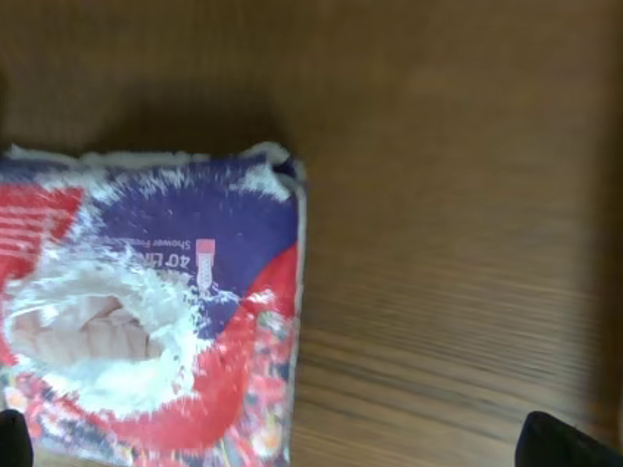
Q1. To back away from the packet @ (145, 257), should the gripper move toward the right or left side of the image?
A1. Right.

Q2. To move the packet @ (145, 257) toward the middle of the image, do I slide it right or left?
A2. Right.

